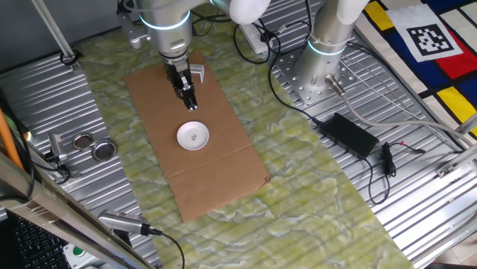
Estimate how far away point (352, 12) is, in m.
0.94
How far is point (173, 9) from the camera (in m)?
0.66
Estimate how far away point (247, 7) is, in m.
0.63
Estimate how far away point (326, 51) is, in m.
1.08
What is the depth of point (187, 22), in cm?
73.2
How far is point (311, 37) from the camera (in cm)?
108.8
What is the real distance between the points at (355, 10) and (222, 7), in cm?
46.3
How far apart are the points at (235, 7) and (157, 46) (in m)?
0.21
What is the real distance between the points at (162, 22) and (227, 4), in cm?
13.8
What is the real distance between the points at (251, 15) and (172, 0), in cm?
15.0
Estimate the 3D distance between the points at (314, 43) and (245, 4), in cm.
52.0
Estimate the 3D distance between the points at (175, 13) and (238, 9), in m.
0.13
